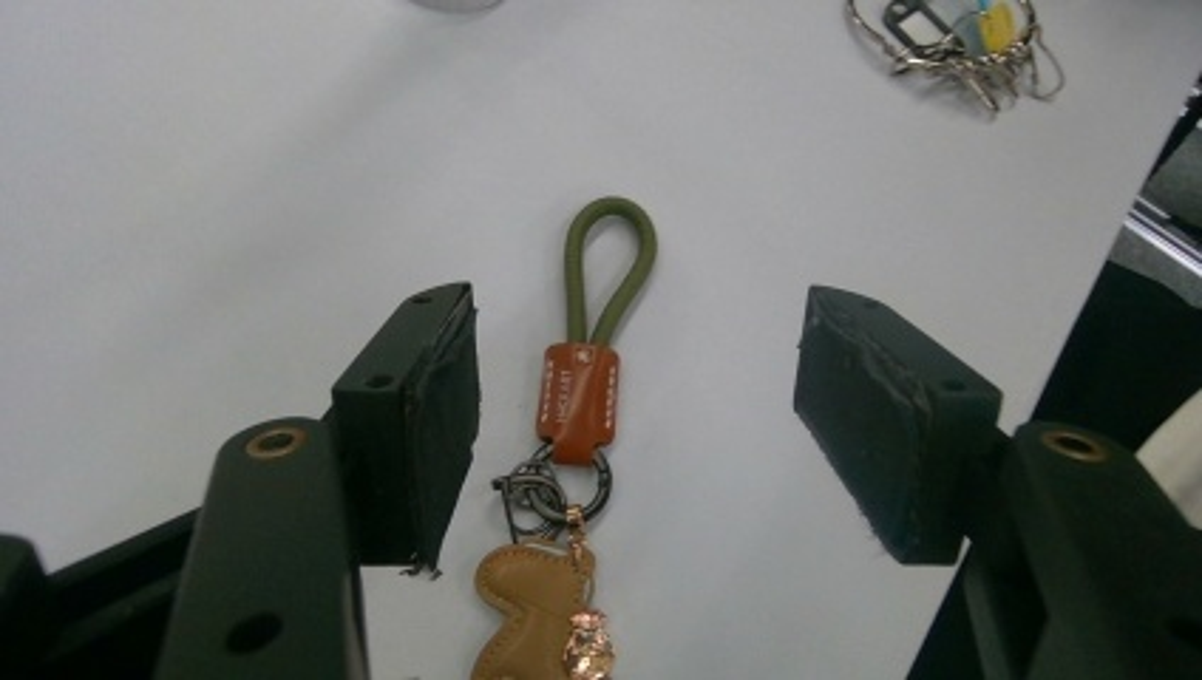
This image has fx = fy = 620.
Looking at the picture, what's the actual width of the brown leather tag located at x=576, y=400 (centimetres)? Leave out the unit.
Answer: 2.5
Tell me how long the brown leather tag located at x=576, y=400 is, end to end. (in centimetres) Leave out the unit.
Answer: 3.9
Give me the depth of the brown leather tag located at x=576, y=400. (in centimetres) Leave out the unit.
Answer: 20.0
